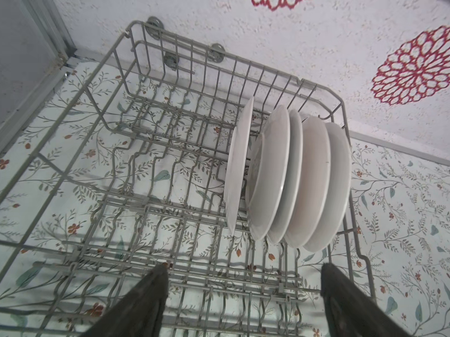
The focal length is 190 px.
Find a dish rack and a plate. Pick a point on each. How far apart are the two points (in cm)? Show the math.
Dish rack: at (250, 273), depth ≈ 29.3 cm
Plate: at (334, 209), depth ≈ 20.6 cm
Gap in the image plane ≈ 14.2 cm
Depth gap = 29.3 - 20.6 = 8.7 cm
Distance = √(gap in the image plane² + depth gap²) = √(14.2² + 8.7²) = 16.7 cm
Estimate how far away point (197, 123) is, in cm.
39.3
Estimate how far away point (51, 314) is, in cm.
22.0
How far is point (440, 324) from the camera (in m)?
0.345
